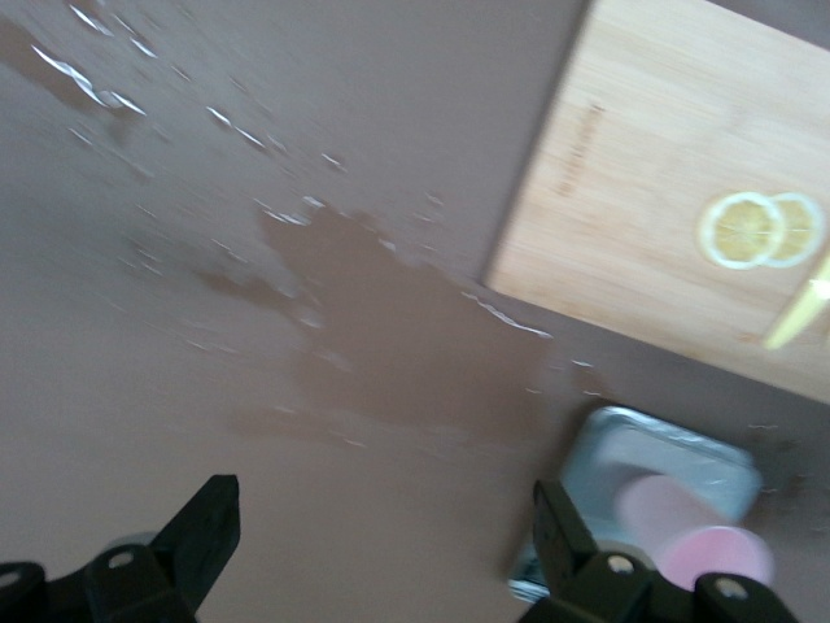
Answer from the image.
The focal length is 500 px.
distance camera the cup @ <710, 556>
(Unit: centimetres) The camera sees the cup @ <710, 556> at a depth of 33.0 cm.
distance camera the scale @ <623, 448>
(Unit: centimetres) The camera sees the scale @ <623, 448> at a depth of 40.4 cm.
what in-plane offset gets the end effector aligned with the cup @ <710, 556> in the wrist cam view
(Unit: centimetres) In the wrist camera view, aligning the jaws with the cup @ <710, 556> takes a move of 20.3 cm to the right and 11.0 cm down.
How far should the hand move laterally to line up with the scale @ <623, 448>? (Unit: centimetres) Centering the tool tip on the scale @ <623, 448> calls for a sideways translation of 17.4 cm to the right.
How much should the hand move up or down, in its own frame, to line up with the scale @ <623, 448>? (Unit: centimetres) In the gripper's own frame, the vertical correction needed to align with the scale @ <623, 448> is 6.4 cm down.
